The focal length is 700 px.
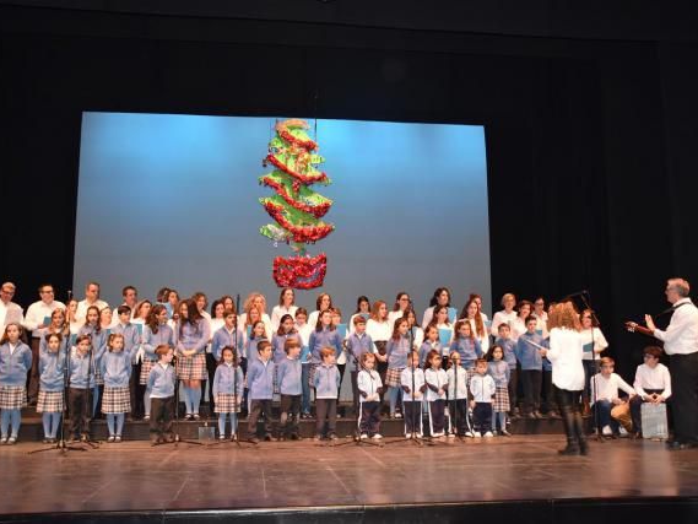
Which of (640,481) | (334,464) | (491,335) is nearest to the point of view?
(640,481)

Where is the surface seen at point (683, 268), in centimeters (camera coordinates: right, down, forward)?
(412, 8, 869)

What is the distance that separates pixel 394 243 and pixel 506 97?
2.73 m

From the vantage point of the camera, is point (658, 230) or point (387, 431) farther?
point (658, 230)

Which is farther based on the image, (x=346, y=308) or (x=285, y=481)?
(x=346, y=308)

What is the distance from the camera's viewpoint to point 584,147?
32.3 feet

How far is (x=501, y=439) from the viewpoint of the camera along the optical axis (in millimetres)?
7043

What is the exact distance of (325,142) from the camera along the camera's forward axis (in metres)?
10.1

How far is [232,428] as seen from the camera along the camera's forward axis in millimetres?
7010

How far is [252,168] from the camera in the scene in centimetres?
1005

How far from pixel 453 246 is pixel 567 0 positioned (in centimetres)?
362

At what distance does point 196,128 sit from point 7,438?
194 inches

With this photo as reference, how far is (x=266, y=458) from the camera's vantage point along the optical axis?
18.2 feet

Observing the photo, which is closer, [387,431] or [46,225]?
[387,431]

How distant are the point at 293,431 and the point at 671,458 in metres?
3.62

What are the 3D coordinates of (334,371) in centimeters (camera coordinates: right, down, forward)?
(-15, 113, 727)

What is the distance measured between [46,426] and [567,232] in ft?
23.6

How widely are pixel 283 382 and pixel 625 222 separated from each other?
4969 mm

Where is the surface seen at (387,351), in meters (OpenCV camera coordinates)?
(0.42, 0.98, 7.73)

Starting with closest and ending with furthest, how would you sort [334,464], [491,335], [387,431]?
1. [334,464]
2. [387,431]
3. [491,335]

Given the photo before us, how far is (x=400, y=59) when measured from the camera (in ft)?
32.7

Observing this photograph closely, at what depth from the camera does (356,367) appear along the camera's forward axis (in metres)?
7.22

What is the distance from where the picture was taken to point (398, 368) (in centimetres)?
756
